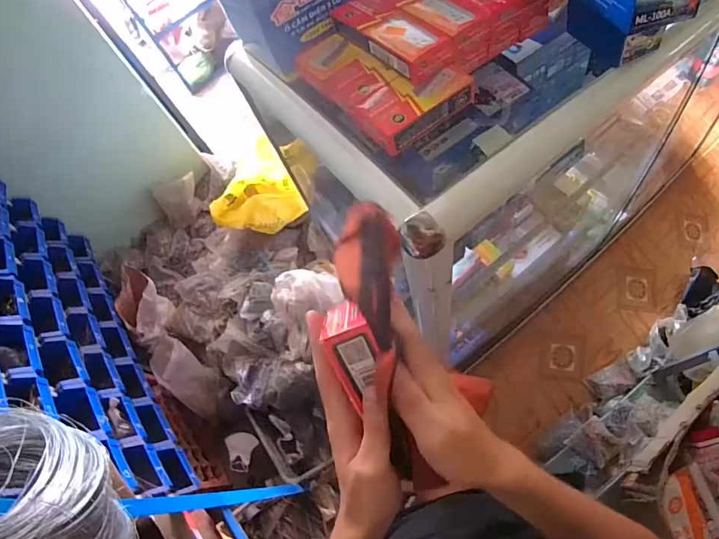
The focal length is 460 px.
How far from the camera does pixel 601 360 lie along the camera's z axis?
1.350 meters

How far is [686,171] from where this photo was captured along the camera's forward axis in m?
1.504

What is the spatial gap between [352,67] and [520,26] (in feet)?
0.628

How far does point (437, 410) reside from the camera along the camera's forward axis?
289 mm

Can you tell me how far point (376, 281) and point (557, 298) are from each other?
1377 millimetres

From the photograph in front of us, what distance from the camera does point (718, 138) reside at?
1527 mm

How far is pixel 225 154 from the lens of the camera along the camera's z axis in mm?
1796

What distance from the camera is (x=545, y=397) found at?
1.381 m

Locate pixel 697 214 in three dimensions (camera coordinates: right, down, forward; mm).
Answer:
(1309, -246, 1435)

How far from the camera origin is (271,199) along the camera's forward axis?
4.906 feet

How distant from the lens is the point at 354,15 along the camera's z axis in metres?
0.430

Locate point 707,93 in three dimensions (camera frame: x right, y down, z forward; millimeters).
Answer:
(1558, -835, 1530)

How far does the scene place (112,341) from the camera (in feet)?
4.131

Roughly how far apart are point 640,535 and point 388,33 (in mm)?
513

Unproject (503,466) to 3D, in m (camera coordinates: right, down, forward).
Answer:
(0.104, 0.138, 0.297)

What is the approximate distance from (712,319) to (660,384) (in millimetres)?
254
